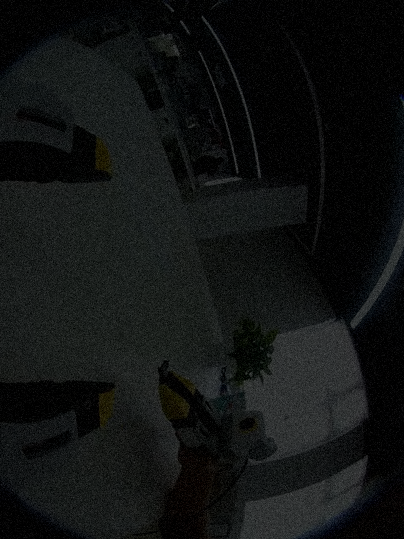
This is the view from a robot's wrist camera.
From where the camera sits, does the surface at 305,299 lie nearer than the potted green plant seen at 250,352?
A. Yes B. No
B
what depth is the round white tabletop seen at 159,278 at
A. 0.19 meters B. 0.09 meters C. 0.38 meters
C
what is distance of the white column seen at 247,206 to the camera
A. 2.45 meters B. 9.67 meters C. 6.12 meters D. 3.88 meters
A
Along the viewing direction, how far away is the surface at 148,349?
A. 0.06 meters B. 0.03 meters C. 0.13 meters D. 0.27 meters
D
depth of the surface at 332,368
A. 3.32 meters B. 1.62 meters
B
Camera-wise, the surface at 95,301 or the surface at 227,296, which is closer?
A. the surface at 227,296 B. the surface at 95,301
B
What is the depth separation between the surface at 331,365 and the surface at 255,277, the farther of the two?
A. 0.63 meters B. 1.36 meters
B
